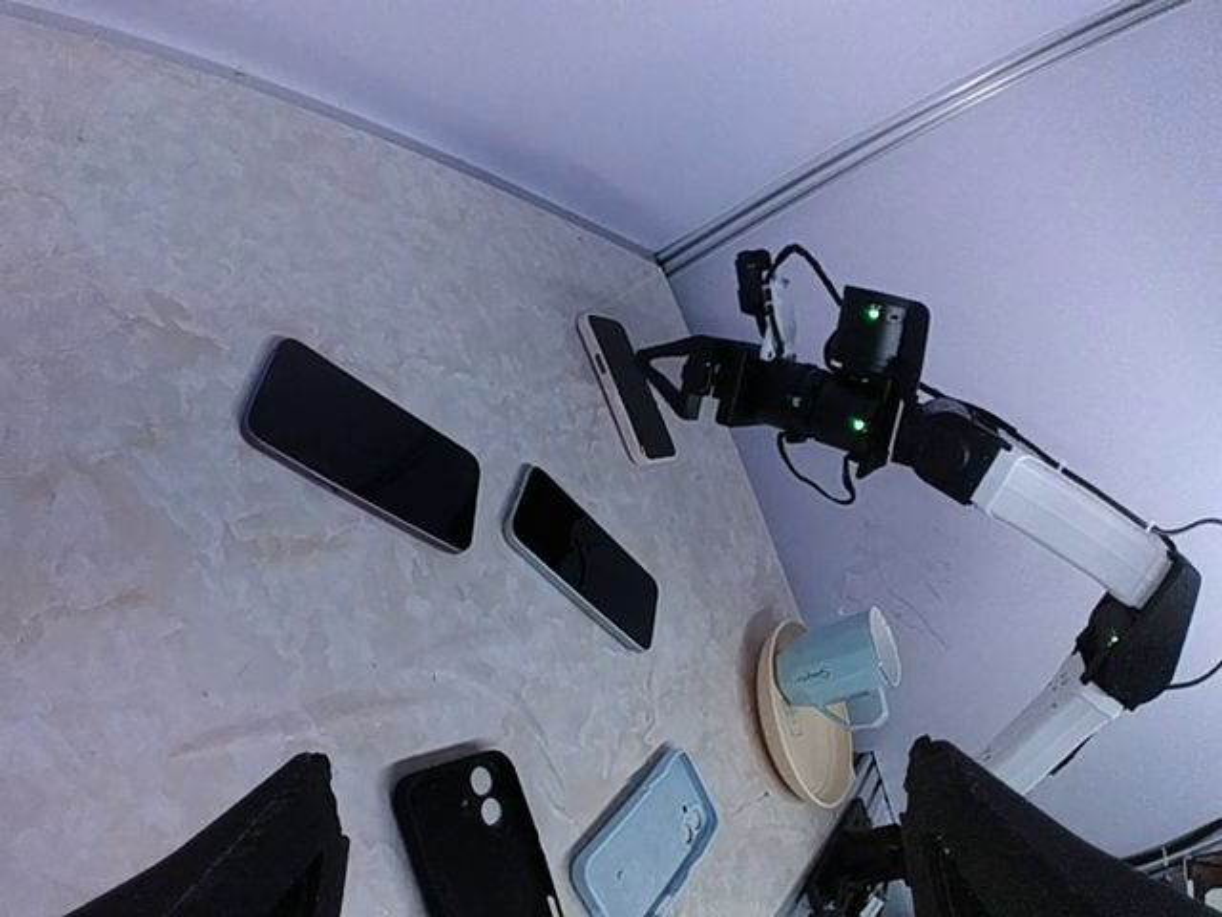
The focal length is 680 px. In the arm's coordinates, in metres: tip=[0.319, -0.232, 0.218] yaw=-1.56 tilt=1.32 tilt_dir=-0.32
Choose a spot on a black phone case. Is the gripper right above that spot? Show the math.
Black phone case: pixel (478, 870)
Spot straight below the gripper: (188, 827)
Offset right in the picture: about 0.146 m
Offset up in the picture: about 0.011 m, after correcting for the viewing angle (in raw pixels, the point is below the landing spot)
Picture right, in the arm's axes = (cos(yaw), sin(yaw)) = (cos(-1.56), sin(-1.56)) = (0.011, -1.000)
Picture up, in the arm's axes = (-sin(yaw), cos(yaw)) = (1.000, 0.011)
Move = offset right * picture right + offset up * picture up = 0.146 * (0.011, -1.000) + 0.011 * (1.000, 0.011) = (0.013, -0.146) m
Target = tip + move = (0.319, -0.232) + (0.013, -0.146) = (0.332, -0.378) m
Distance to move = sqrt(0.013^2 + (-0.146)^2) = 0.147 m
Lined up (within 0.02 m)? 0.147 >= 0.02, so no
